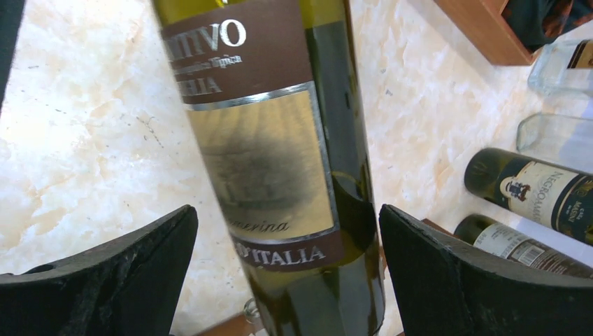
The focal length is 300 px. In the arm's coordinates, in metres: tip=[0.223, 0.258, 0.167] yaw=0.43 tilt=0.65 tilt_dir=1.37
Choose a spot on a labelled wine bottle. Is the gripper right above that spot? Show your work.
Labelled wine bottle: at (480, 231)
Going straight down, the gripper lands at: (288, 211)
Offset right in the picture ≈ 0.347 m
Offset up in the picture ≈ -0.161 m
Picture right, in the arm's axes = (cos(yaw), sin(yaw)) = (cos(0.43), sin(0.43)) = (0.909, 0.417)
Picture up, in the arm's axes = (-sin(yaw), cos(yaw)) = (-0.417, 0.909)
Move = offset right × picture right + offset up × picture up = 0.347 × (0.909, 0.417) + (-0.161) × (-0.417, 0.909) = (0.383, -0.002) m
Target = tip + move = (0.223, 0.258) + (0.383, -0.002) = (0.606, 0.256) m
Distance to move = √(0.383² + (-0.002)²) = 0.383 m
Lined up (within 0.02 m)? 0.383 ≥ 0.02, so no
